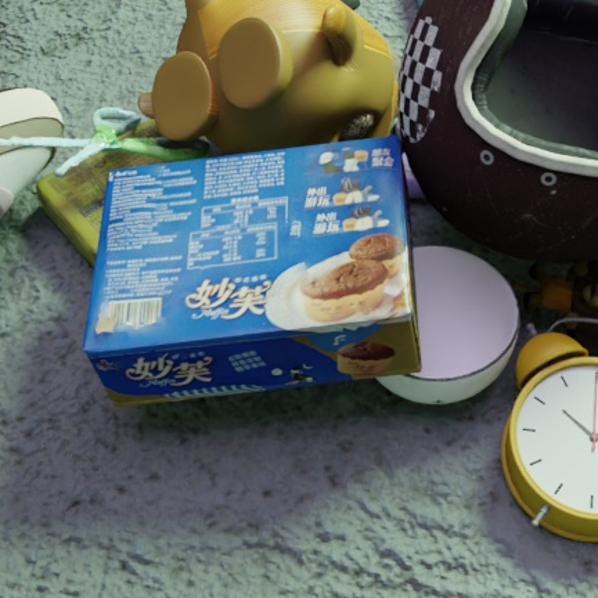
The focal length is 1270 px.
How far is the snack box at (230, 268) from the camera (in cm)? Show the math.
Endpoints: (89, 294), (411, 257)
True span ≈ 21.4 cm
Span in pixels = √((411 − 89)² + (294 − 257)²) = 324 px
Depth = focal length × true span / span in pixels = 1270 × 21.4 / 324 = 83.9 cm
